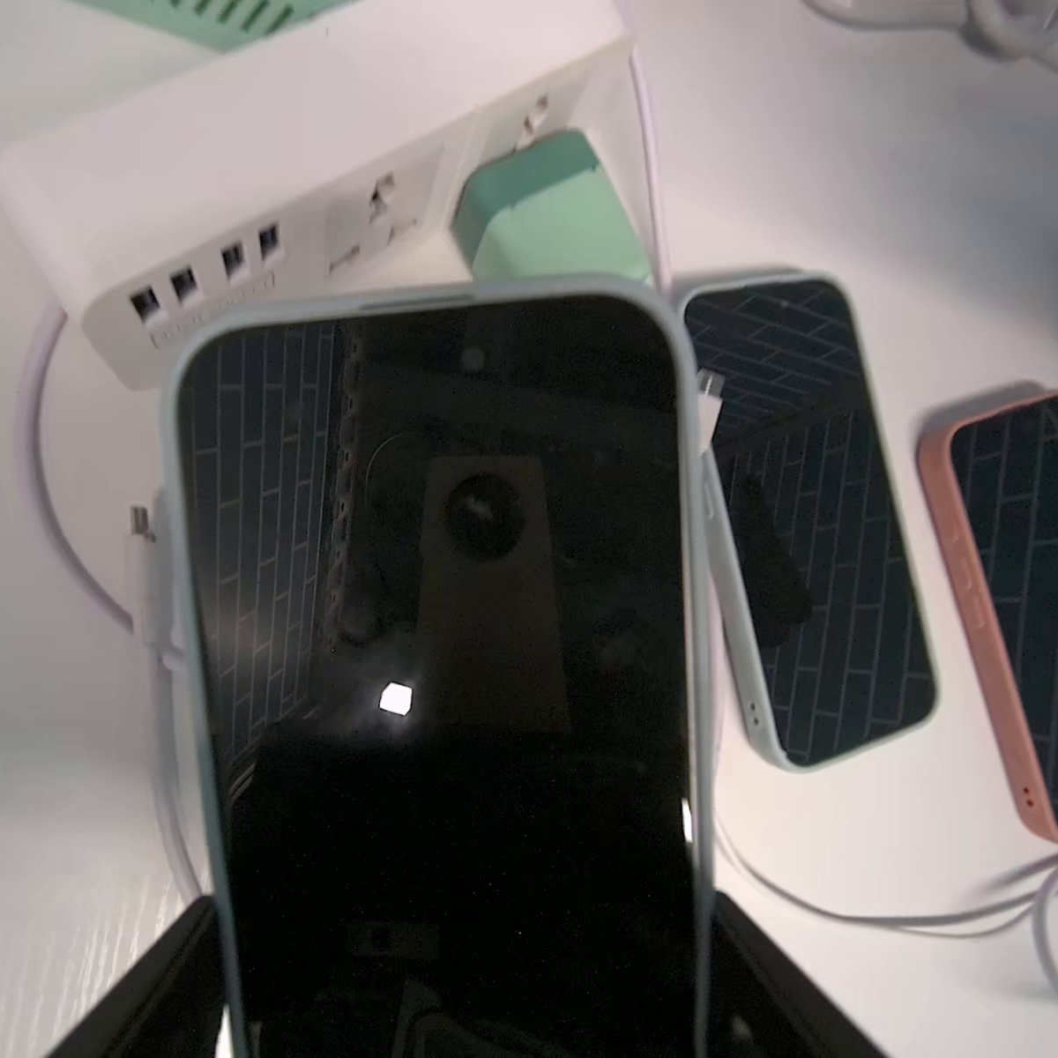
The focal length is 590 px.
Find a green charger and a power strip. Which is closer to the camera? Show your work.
Green charger: at (540, 214), depth ≈ 16.2 cm
Power strip: at (276, 170), depth ≈ 12.6 cm
Comparison: 12.6 < 16.2
Answer: power strip
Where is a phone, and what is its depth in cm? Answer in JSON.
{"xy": [1010, 465], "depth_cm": 21.8}
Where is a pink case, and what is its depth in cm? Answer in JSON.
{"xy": [940, 482], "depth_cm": 21.4}
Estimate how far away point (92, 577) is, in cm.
15.4
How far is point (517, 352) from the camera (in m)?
0.075
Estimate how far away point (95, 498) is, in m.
0.156
